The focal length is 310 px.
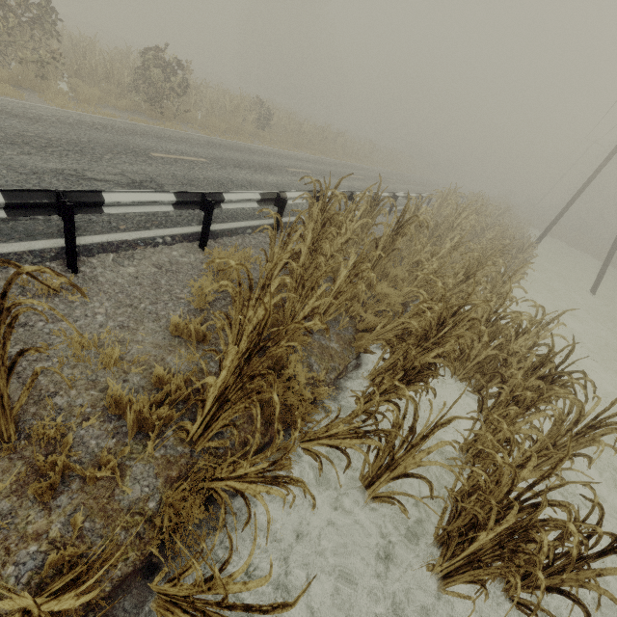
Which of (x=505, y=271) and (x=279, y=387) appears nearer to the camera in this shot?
(x=279, y=387)

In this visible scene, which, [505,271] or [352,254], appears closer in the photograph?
[352,254]

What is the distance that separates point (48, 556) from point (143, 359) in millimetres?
1755

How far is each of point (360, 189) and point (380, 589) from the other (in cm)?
1483

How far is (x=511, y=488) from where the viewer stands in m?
2.50

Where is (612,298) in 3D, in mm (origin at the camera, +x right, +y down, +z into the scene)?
(20843, -694, 21141)

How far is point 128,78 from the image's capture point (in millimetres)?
13570

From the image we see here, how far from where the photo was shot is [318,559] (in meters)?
2.83

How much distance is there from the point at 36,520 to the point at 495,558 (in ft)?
10.9

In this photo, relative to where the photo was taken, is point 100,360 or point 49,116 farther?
point 49,116

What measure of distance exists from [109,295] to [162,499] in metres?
2.58

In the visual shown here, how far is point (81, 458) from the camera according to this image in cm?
239

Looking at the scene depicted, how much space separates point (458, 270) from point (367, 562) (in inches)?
220

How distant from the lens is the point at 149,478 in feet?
8.11

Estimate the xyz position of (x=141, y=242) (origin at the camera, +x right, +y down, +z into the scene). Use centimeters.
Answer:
(-264, -104, 488)

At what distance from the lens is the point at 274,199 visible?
6.77m

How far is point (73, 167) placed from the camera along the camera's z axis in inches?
229

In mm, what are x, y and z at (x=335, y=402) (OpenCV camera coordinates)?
(372, 1273, 4180)

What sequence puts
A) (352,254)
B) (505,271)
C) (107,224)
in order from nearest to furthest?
(352,254) → (107,224) → (505,271)

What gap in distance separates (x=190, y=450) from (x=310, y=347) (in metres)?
2.15

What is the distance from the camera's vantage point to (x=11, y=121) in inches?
257

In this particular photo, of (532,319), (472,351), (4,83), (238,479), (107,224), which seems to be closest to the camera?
(238,479)
